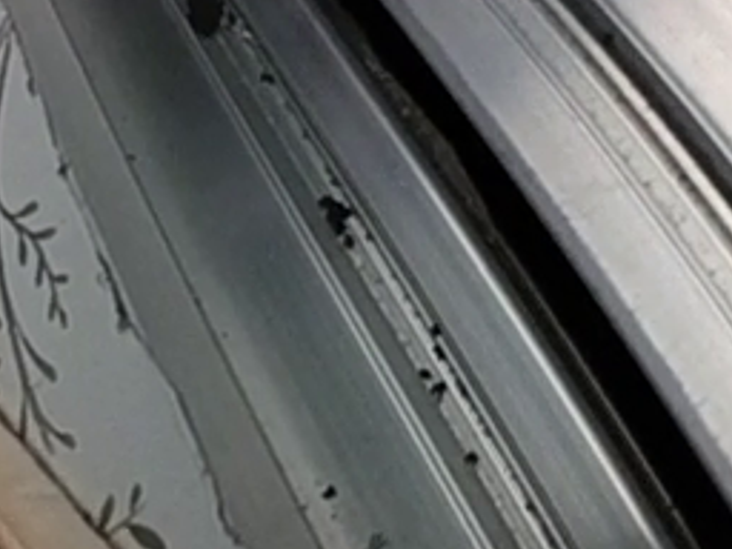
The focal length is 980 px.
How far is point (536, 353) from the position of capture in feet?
0.34

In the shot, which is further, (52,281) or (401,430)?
(52,281)

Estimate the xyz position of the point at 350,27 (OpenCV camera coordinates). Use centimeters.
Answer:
(-0.2, -3.2, 12.3)

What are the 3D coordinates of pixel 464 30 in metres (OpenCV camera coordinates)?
(0.011, -0.028, 0.108)

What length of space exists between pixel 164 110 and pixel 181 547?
59mm

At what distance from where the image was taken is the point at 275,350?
11.4 cm

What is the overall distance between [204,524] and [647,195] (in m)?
0.06

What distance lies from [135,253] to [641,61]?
0.07 m

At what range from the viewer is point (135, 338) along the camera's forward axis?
0.12 m

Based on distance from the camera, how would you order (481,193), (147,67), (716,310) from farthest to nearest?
1. (147,67)
2. (481,193)
3. (716,310)

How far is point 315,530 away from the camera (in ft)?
0.35

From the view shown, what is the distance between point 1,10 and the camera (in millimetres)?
148

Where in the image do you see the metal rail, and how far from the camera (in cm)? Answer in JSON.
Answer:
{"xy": [707, 398], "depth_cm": 8.7}

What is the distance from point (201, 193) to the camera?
124 millimetres

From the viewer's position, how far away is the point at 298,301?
0.379ft

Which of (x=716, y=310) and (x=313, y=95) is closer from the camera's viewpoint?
(x=716, y=310)

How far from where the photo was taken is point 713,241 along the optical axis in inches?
3.58

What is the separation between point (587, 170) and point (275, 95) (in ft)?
0.15
